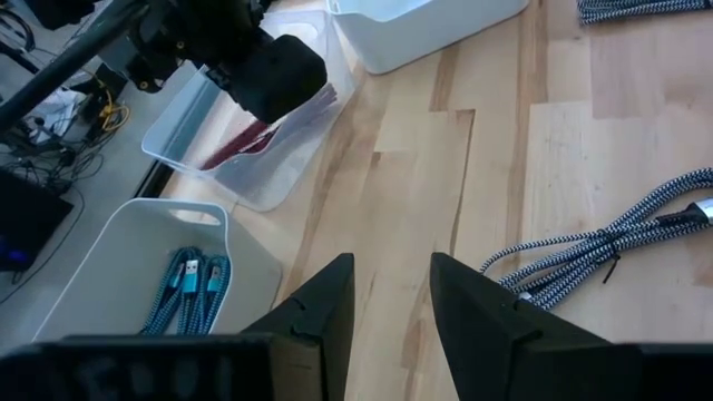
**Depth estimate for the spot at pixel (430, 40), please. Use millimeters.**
around 360 mm

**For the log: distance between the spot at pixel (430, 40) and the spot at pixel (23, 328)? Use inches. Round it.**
around 97 in

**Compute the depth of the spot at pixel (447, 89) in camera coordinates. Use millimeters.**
around 340 mm

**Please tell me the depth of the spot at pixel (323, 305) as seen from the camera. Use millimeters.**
around 72 mm

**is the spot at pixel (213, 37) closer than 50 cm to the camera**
yes

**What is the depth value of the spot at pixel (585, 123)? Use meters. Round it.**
around 0.27 m

